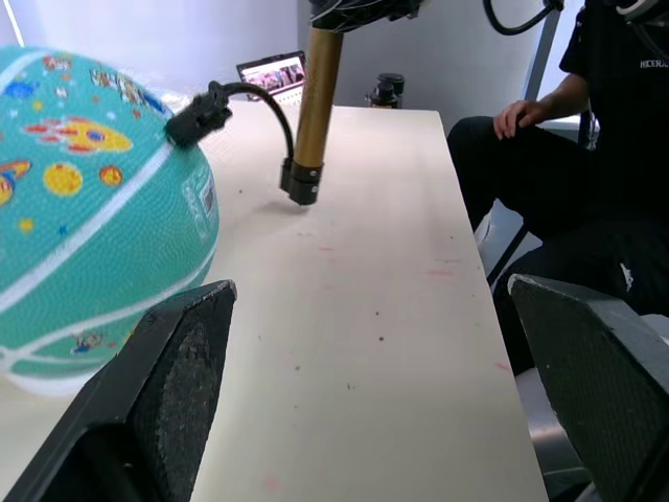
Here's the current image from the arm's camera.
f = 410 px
- Tell me by how much the spot at (614, 254) is farther from the camera than the spot at (300, 388). Tell me briefly.
- 40 cm more distance.
- Camera-wise, the spot at (123, 184) or the spot at (629, 446), which is closer? Answer in a sentence.
- The spot at (629, 446) is closest.
- depth from camera for the spot at (23, 95)
Tell me briefly.
- Looks like 17 cm.
- Compare the spot at (643, 368) with the spot at (77, 260): which one is closer to the camera? Tell me briefly.
- the spot at (643, 368)
